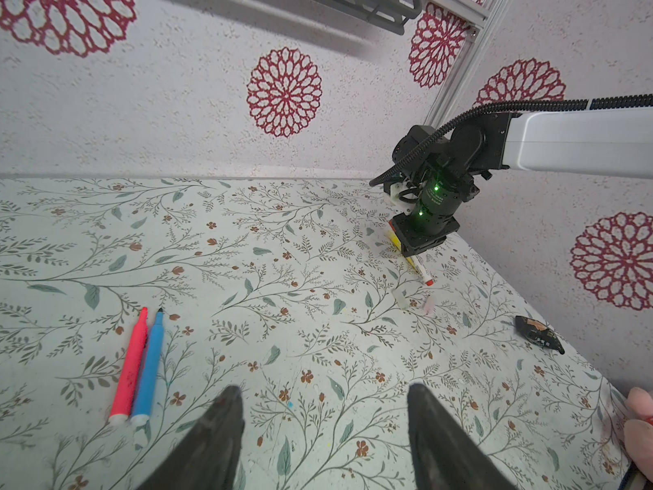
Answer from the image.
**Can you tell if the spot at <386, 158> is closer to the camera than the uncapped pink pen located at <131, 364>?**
No.

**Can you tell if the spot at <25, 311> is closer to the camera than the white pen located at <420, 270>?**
Yes.

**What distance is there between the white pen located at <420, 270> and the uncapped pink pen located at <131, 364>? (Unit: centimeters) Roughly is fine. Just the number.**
48

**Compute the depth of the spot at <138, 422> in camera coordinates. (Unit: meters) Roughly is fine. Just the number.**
0.27

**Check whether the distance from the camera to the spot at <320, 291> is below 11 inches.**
No.

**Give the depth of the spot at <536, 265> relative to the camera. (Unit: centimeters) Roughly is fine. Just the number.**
63

